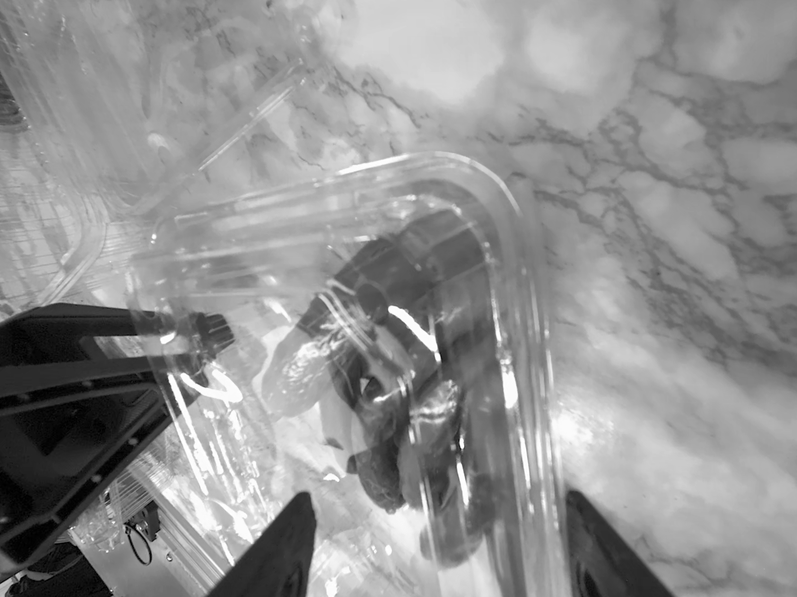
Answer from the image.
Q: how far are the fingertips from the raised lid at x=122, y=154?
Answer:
0.257 metres.
